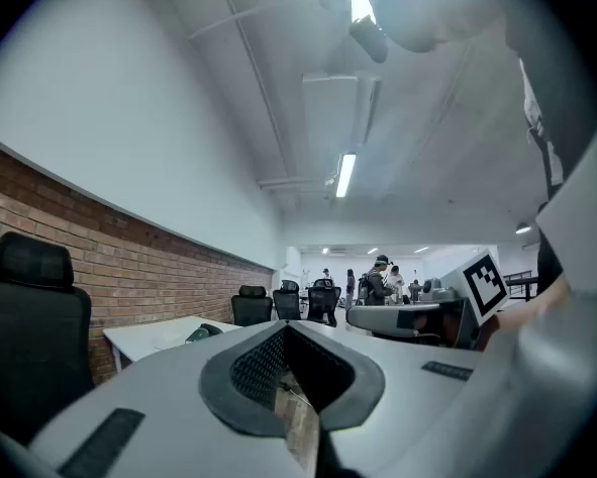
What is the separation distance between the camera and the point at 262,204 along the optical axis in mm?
2666

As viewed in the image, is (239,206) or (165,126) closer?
(165,126)

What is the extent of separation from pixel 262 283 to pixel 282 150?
249.2 cm

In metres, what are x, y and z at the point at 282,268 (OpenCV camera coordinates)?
(-0.393, 0.718, 3.650)

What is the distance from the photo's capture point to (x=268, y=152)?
223.1 cm

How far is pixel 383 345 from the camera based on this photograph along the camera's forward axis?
0.07 m

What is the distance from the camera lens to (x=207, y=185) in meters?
1.22

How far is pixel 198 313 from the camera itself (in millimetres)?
1179

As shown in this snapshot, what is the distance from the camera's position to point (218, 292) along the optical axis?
1540 millimetres

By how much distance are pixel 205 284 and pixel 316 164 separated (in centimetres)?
247.6

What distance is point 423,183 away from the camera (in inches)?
106.30

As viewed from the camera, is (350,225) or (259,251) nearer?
(259,251)

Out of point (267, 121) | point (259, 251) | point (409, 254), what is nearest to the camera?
point (267, 121)

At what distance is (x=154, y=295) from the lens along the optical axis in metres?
0.76

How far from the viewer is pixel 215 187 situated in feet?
4.42

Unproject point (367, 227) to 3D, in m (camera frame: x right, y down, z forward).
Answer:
(1.707, -0.284, 3.635)

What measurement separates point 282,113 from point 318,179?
116.2cm

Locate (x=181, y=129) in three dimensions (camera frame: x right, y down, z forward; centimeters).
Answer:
(-86.5, -84.7, 82.6)

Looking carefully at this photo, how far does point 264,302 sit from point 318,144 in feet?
7.80

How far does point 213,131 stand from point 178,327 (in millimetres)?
1755

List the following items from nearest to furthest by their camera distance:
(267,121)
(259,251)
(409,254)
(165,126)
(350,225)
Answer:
(165,126) < (267,121) < (259,251) < (350,225) < (409,254)

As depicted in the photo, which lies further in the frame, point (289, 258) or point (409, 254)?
point (409, 254)

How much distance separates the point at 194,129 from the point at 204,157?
25.8cm
